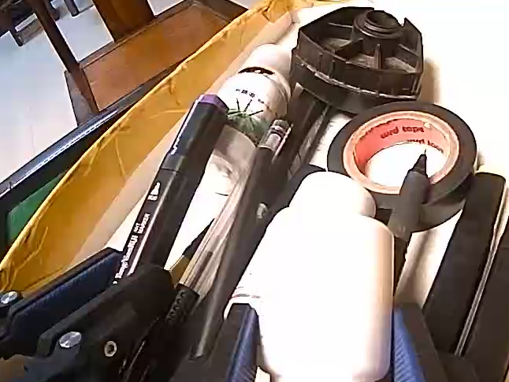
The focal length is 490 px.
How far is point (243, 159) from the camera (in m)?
0.20
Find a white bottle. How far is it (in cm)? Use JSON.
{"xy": [325, 258], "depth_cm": 11.6}
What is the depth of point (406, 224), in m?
0.16
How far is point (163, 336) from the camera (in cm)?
15.4
